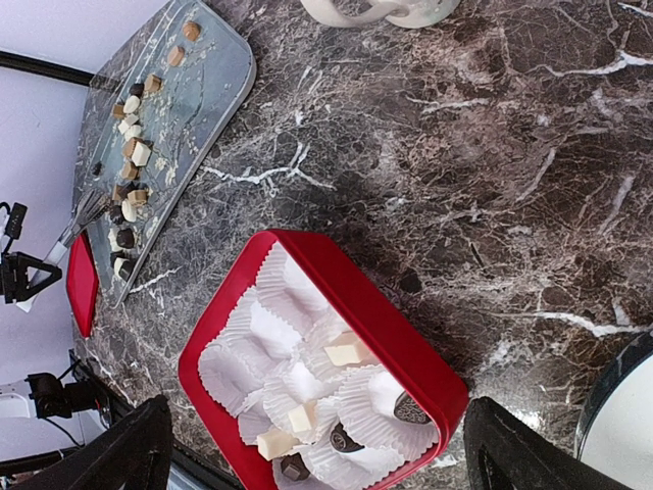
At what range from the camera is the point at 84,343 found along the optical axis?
0.636m

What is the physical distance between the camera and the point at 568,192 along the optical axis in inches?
6.71

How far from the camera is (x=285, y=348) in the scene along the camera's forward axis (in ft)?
0.950

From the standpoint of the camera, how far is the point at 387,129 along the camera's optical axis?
0.799 feet

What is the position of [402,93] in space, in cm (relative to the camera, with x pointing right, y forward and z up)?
(6.3, 23.6, 11.2)

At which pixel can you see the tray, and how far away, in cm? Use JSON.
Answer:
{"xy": [204, 92], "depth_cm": 37.0}

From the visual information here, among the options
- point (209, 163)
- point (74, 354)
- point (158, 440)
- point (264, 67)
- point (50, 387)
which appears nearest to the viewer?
point (158, 440)

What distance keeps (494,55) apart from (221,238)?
29.2 centimetres

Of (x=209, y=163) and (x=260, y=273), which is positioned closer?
(x=260, y=273)

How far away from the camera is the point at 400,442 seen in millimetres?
203

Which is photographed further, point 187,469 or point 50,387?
point 50,387

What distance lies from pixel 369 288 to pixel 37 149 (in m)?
0.880

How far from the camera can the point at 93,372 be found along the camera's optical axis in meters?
0.606

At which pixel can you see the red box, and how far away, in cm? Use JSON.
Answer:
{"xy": [378, 316], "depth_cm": 20.8}

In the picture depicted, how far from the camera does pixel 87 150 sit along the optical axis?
655mm

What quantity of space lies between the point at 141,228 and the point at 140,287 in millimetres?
85

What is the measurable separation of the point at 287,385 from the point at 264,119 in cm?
23.9

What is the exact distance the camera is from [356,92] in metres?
0.259

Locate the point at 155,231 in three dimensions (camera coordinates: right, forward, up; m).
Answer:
(-0.203, 0.408, 0.018)
